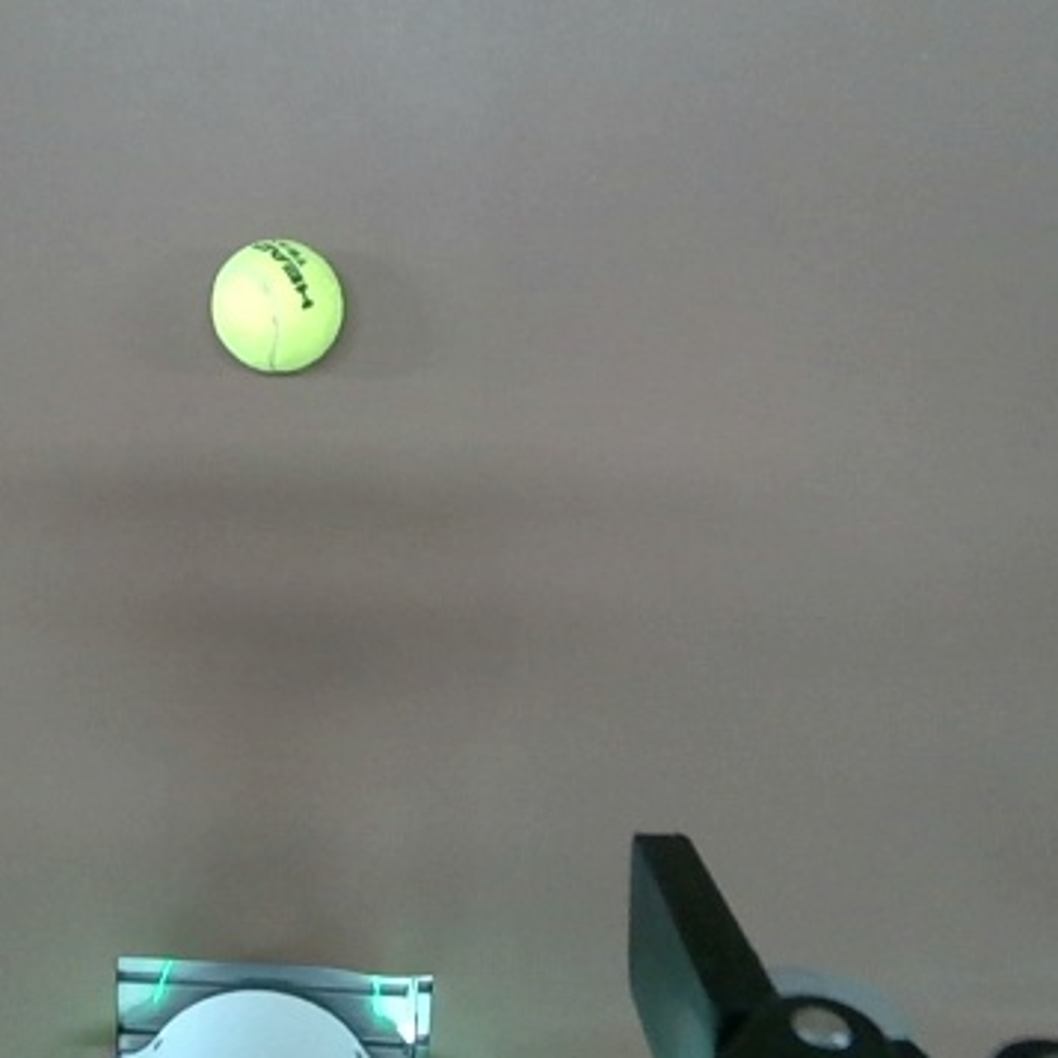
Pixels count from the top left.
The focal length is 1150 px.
Question: will need to grip the ball near 277,288, how wide is it
Answer: 2.5 inches.

Question: distance from camera to the ball near 277,288?
Answer: 22.0 inches.

